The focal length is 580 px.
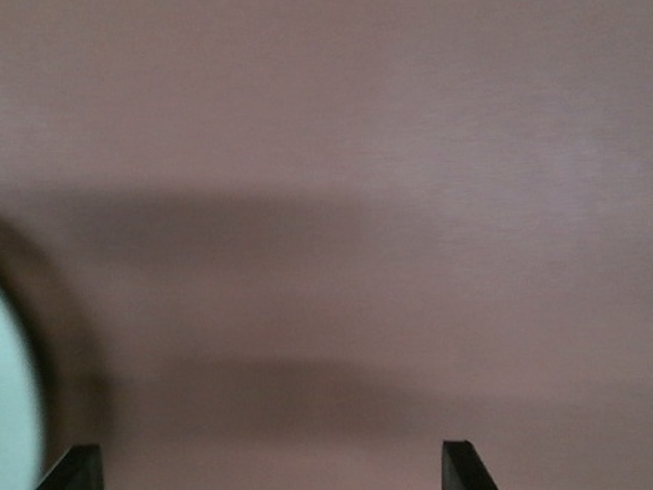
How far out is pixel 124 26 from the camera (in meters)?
0.231

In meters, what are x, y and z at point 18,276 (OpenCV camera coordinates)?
(-0.131, 0.013, 0.240)

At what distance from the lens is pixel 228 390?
24.2 centimetres

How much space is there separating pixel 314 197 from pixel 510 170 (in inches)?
3.11

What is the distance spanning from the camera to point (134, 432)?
0.801 ft

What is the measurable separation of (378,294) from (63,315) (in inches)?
5.26

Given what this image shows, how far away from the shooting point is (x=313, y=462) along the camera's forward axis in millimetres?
243

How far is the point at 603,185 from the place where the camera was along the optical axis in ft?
0.755

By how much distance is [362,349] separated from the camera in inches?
9.38

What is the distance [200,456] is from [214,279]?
77mm

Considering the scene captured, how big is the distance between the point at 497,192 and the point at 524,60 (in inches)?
2.08

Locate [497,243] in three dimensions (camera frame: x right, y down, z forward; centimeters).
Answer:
(6.9, -0.1, 23.3)

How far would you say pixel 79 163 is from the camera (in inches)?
9.28

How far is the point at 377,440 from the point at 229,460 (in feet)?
0.207

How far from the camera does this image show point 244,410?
242mm

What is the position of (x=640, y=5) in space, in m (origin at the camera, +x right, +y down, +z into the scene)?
(0.122, -0.093, 0.224)

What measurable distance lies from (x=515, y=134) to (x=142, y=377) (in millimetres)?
183

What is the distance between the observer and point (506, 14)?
0.226 metres
